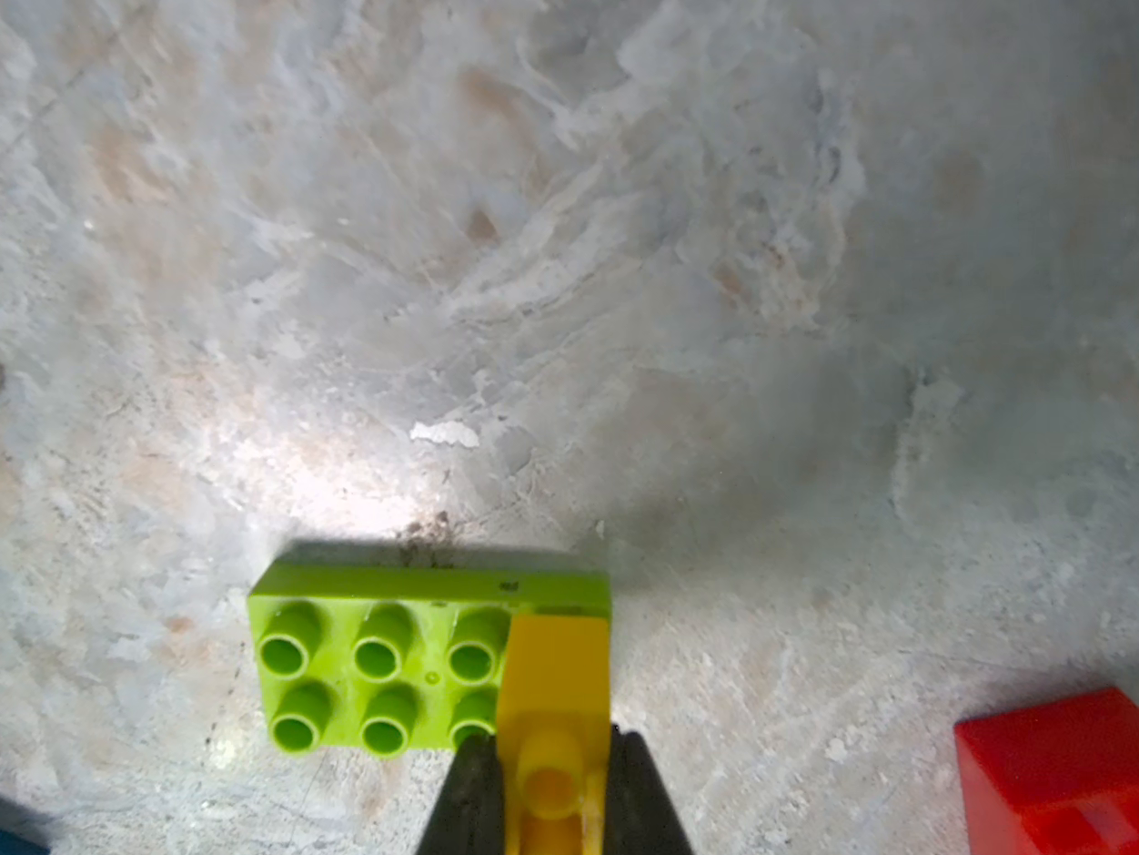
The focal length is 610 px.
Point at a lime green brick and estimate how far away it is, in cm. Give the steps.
Location: (377, 646)
Endpoints: (424, 748), (431, 569)
Apparent size = √((431 − 424)² + (748 − 569)²) = 179 px
Real size ≈ 3.1 cm
Distance = focal length × real size / apparent size = 610 × 3.1 / 179 = 10.6 cm
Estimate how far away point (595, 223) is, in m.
0.093
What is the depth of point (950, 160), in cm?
8.9
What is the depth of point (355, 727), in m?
0.112
